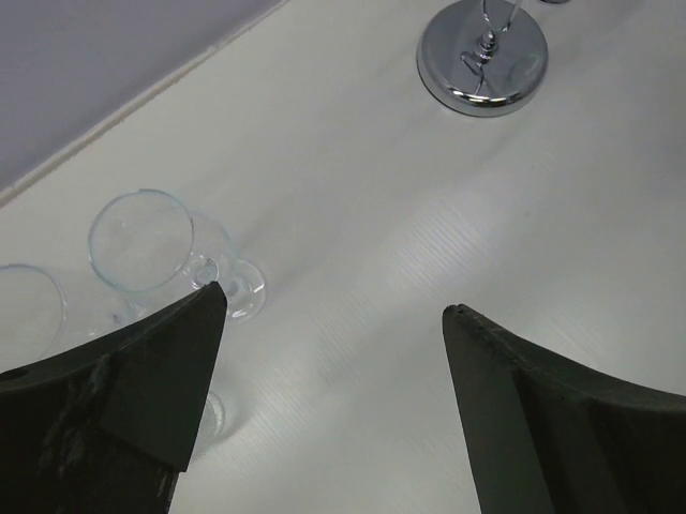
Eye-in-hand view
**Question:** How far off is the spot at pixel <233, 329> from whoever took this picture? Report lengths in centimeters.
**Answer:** The depth is 42.3 cm.

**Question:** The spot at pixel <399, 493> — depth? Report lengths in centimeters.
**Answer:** Estimated at 38.7 cm.

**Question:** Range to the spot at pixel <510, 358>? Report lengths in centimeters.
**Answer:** The spot at pixel <510, 358> sits about 9.7 cm away.

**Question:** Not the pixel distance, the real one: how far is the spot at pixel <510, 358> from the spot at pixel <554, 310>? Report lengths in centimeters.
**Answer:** About 37.0 cm, straight-line.

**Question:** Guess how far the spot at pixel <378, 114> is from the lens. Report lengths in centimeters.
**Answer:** About 47.5 cm from the camera.

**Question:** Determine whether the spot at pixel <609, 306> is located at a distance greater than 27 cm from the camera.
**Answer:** Yep

